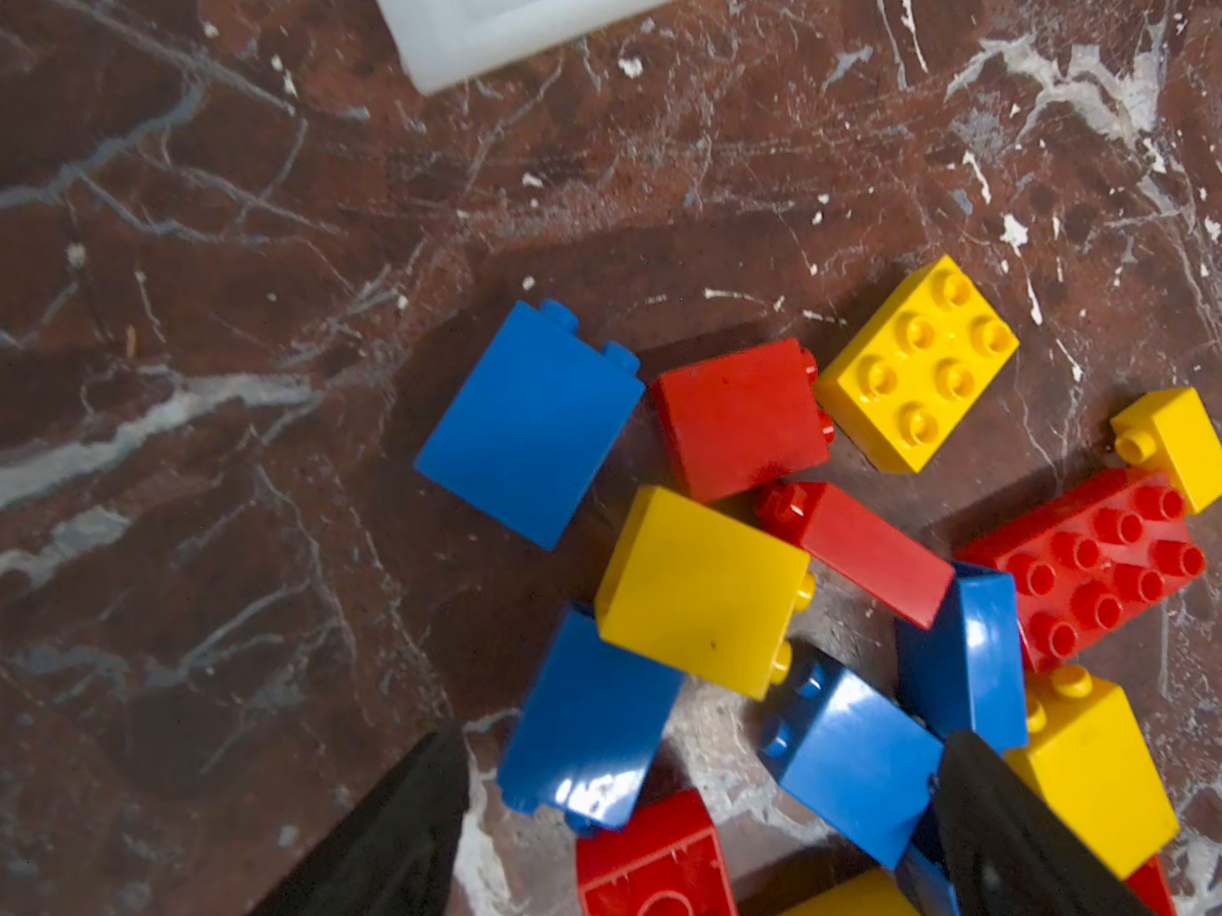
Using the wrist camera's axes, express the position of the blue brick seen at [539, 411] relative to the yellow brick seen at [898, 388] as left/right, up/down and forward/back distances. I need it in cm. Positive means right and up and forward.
[-8.4, -0.6, -2.9]
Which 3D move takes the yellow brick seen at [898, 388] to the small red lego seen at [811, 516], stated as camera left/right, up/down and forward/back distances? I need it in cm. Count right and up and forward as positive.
[-2.5, -2.8, -1.6]
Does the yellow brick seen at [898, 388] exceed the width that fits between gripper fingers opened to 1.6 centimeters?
yes
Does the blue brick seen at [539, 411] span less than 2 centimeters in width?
no
